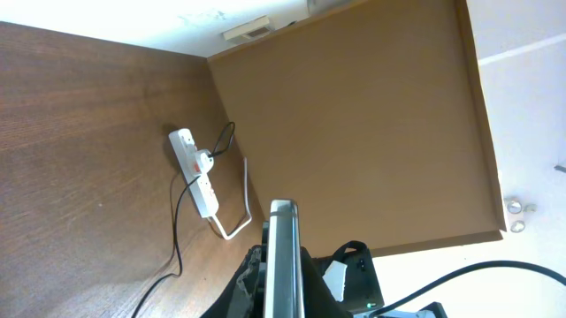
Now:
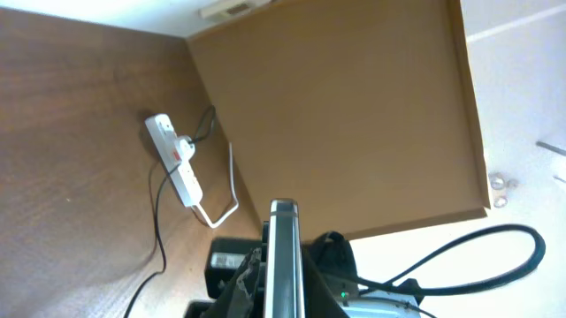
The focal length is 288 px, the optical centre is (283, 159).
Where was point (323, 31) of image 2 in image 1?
[338, 53]
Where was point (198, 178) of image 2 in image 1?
[215, 191]
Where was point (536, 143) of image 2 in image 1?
[555, 167]
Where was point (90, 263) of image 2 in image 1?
[116, 266]
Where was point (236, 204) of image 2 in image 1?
[249, 218]
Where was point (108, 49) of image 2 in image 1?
[139, 67]
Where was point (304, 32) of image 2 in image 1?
[320, 54]
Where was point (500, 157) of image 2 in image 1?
[517, 181]
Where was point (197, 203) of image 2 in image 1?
[213, 215]
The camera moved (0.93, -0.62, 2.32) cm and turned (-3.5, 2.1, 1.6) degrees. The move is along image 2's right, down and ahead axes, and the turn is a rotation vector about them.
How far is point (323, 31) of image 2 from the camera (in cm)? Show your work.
In image 1: (338, 53)
Lens distortion: small
With the camera's turn undone = (338, 53) rotated by (3.5, -2.1, -1.6) degrees = (325, 32)
Shift in x = 325 − 323 = 2 px, too small to triangulate
Depth by eye ≈ 85.6 cm
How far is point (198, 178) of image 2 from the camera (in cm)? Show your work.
In image 1: (215, 191)
Lens distortion: small
With the camera's turn undone = (215, 191) rotated by (3.5, -2.1, -1.6) degrees = (205, 176)
Shift in x = 205 − 198 = 7 px, too small to triangulate
Depth by eye ≈ 72.7 cm
